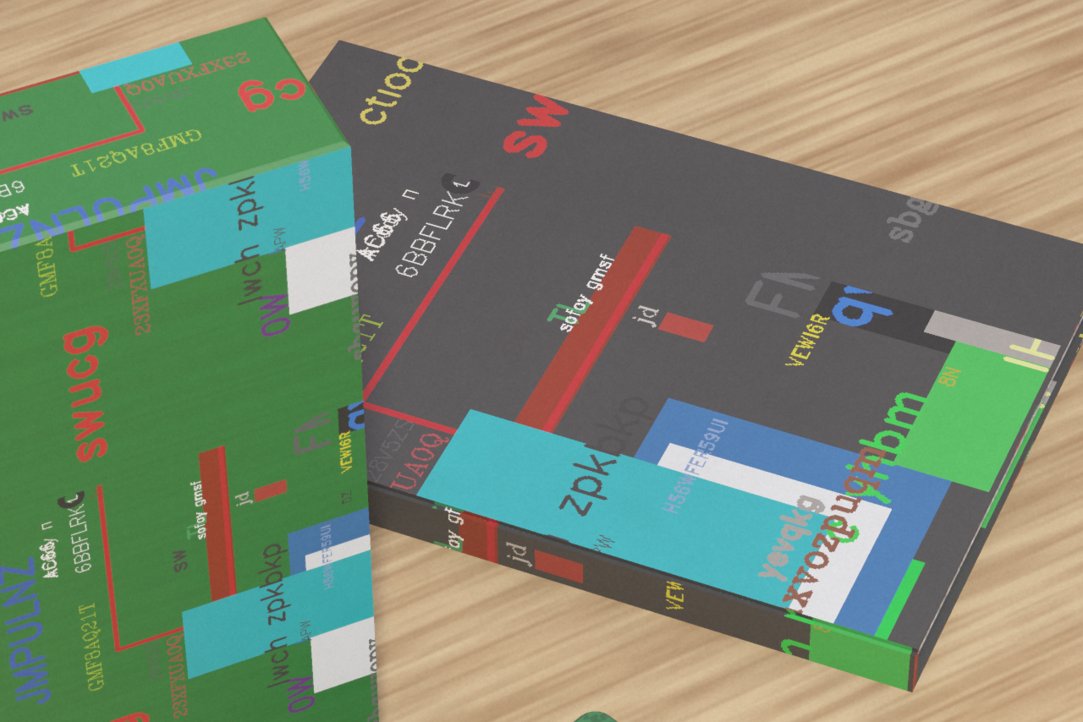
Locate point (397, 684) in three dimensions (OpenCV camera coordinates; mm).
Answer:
(-27, 62, 793)

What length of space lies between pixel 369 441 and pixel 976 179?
15.7cm

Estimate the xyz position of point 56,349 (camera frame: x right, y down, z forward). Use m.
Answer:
(-0.076, -0.002, 0.649)

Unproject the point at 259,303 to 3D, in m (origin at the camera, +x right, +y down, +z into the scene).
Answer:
(-0.045, -0.009, 0.662)

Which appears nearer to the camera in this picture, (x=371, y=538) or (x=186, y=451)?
(x=186, y=451)

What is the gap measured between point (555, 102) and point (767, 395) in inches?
3.93

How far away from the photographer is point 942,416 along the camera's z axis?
82.9cm

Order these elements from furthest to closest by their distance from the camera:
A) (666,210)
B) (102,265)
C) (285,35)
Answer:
(285,35) > (666,210) > (102,265)

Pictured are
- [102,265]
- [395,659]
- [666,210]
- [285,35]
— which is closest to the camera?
[102,265]

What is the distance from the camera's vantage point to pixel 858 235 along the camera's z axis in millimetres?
868

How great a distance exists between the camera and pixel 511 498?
2.668 feet

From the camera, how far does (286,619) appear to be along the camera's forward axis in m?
0.713

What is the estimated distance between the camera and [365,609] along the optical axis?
72.1 centimetres

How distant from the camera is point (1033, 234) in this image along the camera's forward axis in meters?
0.867

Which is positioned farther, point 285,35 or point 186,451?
point 285,35

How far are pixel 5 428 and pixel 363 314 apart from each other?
0.202 metres

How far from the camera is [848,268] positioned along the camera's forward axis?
0.860 metres

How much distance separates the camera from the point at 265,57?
0.663m

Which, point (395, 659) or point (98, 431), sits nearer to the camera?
point (98, 431)

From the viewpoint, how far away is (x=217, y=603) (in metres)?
0.703

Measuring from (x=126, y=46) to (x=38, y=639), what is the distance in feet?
0.878

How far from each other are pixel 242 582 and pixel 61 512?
1.65 inches

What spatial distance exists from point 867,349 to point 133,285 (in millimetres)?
235
